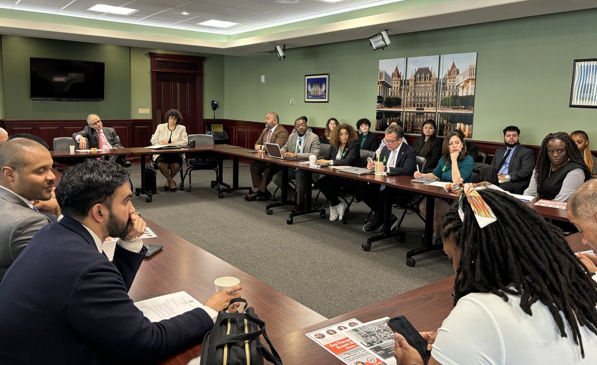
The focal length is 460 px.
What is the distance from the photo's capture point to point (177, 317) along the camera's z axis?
1464mm

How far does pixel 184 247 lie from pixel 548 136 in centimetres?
323

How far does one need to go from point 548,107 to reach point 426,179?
2.47 m

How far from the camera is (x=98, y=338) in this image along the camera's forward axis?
122cm

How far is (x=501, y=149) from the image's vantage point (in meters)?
6.06

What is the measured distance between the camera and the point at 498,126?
6414 millimetres

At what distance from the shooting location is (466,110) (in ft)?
22.1

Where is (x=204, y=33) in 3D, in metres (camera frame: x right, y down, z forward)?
(-1.98, -3.13, 9.76)

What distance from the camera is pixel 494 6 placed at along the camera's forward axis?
17.4ft

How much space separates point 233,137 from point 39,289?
1038cm

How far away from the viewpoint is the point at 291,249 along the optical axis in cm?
469

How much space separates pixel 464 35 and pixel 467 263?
20.7 feet

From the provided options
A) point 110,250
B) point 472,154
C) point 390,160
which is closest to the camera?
point 110,250

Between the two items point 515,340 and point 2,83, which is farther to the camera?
point 2,83

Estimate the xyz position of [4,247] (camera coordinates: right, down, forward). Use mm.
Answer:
(-1099, 241, 1730)

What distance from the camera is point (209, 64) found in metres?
11.1

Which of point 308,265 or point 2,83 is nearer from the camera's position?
point 308,265

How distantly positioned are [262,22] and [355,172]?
4.80m

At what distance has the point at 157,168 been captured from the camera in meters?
7.39

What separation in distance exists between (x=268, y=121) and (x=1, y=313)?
240 inches

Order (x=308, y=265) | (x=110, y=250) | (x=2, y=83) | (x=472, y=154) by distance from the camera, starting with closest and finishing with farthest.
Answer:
(x=110, y=250), (x=308, y=265), (x=472, y=154), (x=2, y=83)

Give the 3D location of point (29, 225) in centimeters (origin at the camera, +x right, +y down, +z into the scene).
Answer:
(-102, 16, 175)
